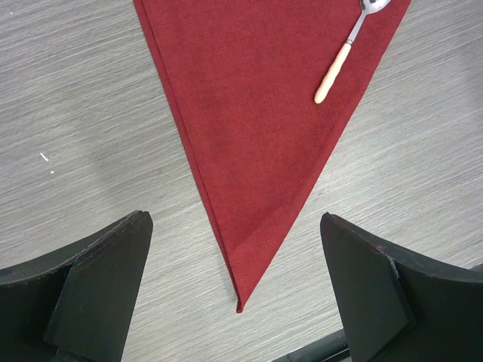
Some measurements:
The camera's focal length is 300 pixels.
Should the hand be moved left or right to match up with the spoon?
Right.
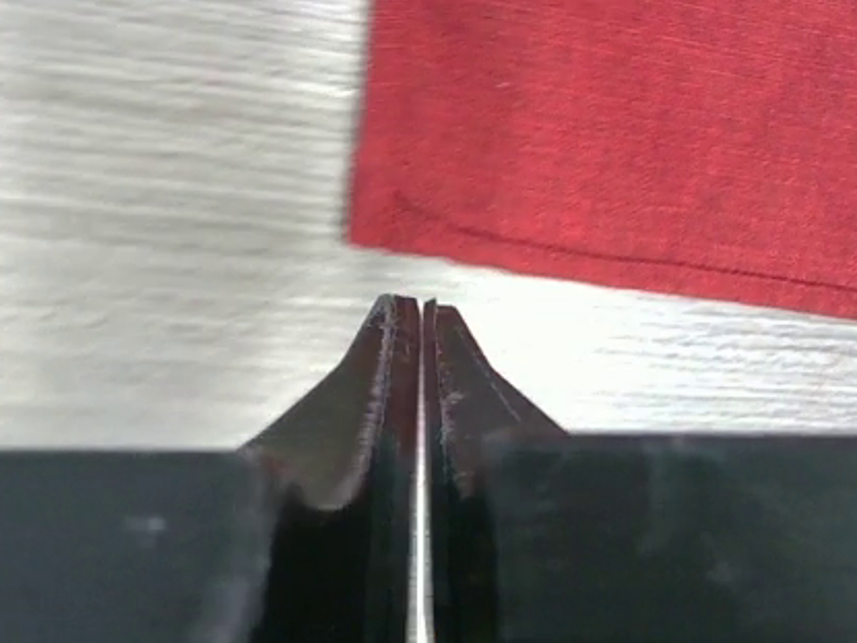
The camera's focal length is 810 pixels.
Should the hand be moved left or right to match up with the cloth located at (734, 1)?
Right.
